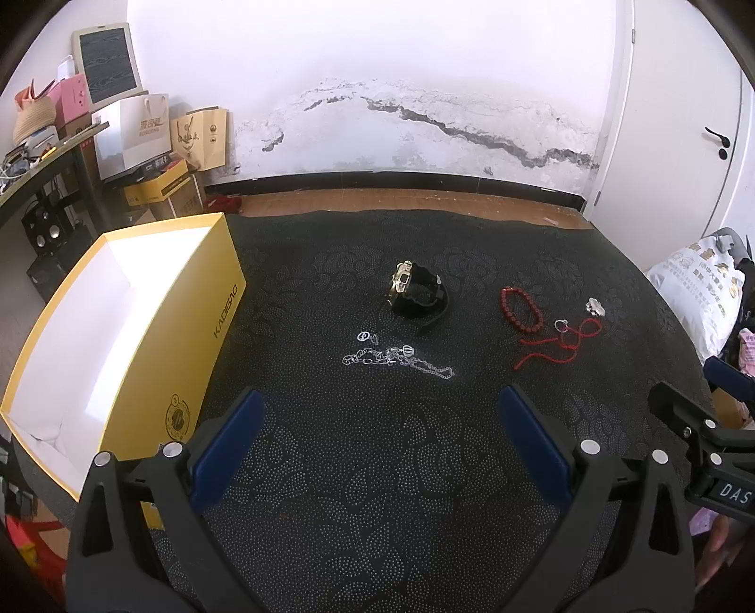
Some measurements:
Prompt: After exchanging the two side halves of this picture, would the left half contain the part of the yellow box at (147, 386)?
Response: no

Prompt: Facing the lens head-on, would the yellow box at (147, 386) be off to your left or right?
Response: right

